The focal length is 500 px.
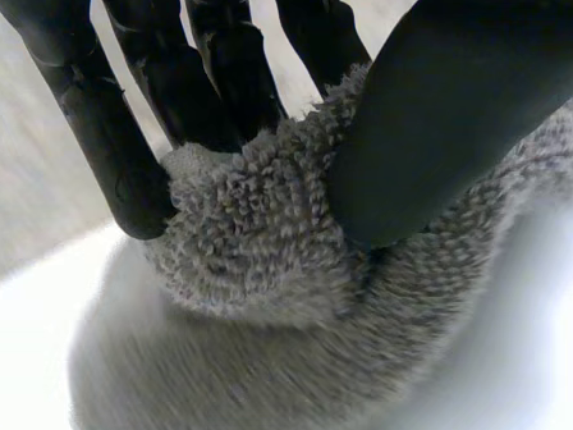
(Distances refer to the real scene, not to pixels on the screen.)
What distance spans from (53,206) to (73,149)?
0.074m

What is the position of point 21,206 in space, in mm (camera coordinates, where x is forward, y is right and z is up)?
(592, -313, 10)

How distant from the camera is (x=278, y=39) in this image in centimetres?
69.8

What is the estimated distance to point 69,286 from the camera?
53.1cm

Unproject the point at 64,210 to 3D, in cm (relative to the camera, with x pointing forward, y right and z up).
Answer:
(61.5, -27.2, 0.5)

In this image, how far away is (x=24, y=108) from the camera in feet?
1.886

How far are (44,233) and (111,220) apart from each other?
80mm

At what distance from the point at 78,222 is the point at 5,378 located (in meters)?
0.246

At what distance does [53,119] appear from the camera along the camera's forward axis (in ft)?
1.937

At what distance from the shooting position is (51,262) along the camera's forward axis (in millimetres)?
600

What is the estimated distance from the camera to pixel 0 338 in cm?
47.9

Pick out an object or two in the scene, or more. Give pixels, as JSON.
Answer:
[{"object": "towel", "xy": [265, 257]}]

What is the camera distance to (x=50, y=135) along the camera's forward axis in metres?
0.592

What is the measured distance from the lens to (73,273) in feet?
1.832
